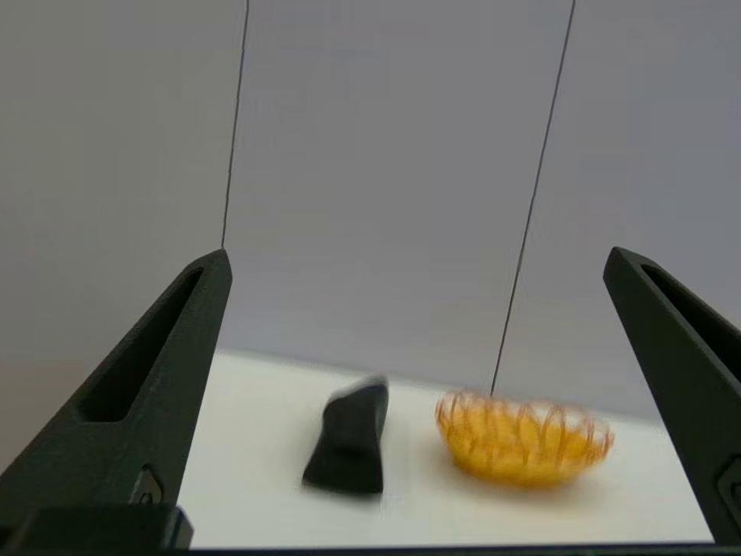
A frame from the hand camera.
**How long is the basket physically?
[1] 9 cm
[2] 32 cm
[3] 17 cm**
3

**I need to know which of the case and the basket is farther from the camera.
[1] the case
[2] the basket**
2

